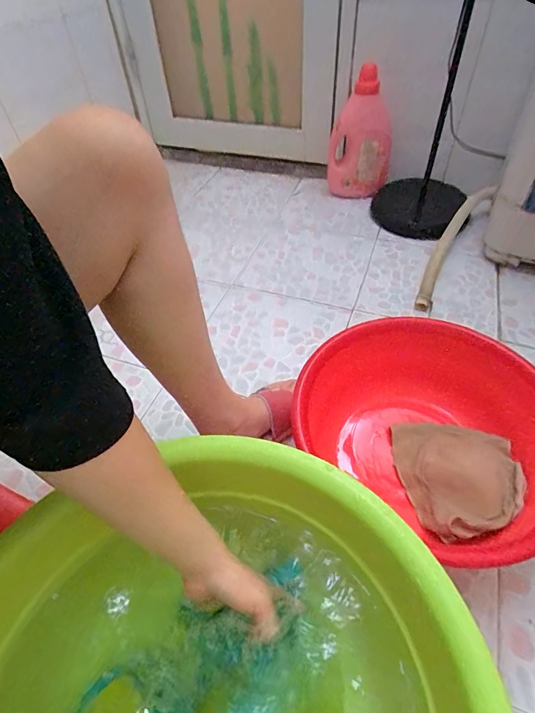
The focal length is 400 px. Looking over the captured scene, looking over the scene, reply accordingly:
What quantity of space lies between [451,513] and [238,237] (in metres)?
0.82

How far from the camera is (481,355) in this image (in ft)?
2.07

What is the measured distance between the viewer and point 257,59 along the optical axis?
1.01 metres

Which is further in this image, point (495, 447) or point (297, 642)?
point (495, 447)

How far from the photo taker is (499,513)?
534 mm

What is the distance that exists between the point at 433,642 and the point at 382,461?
1.048 feet

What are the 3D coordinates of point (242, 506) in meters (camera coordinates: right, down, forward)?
(-0.031, 0.183, 0.492)

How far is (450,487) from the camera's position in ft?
1.92

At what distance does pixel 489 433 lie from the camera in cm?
65.0

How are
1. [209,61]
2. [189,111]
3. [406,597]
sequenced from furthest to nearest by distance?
[189,111] → [209,61] → [406,597]

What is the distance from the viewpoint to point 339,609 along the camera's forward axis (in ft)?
1.42

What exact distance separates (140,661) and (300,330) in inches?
23.71

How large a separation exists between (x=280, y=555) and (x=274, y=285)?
0.63 m

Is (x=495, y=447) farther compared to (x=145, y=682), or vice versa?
(x=495, y=447)

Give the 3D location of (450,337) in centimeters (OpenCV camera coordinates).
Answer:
(29.3, -3.1, 64.2)

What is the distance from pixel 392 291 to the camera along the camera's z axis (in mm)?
948

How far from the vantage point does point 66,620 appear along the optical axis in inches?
16.97

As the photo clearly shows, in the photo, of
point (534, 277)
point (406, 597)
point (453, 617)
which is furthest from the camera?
point (534, 277)

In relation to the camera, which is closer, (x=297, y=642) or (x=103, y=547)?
(x=297, y=642)

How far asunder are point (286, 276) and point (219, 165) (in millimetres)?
521

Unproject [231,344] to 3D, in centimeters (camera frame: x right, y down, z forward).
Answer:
(-7.6, -2.5, 85.9)

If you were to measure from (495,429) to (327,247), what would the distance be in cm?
57.0

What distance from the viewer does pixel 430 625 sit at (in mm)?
374
